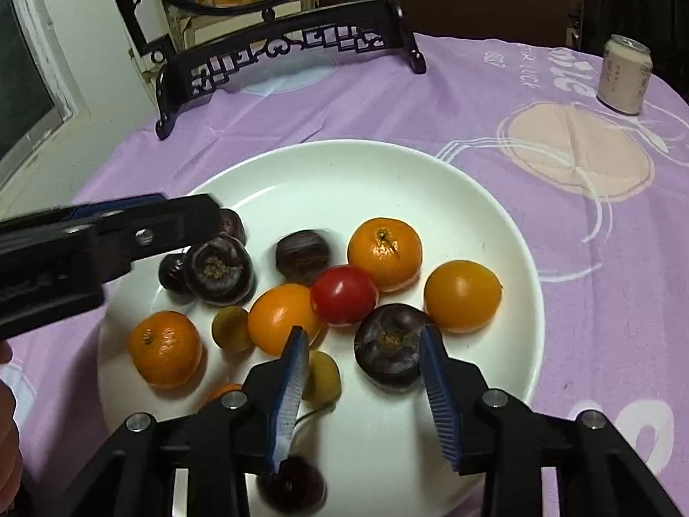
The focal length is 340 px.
Find the real distance, not the image one, between the white plate at (x=372, y=170) and the red tomato at (x=343, y=294). Tell me briefly. Just about 11.4 cm.
I need the width of the red tomato. Tell me briefly. Roughly 3.0 cm.
Depth-wise, the small pale can or the red tomato: which comes first? Tell me briefly. The red tomato, by the look of it.
I'd like the distance from the camera to the small tan fruit. Tell me briefly. 14.8 cm from the camera.
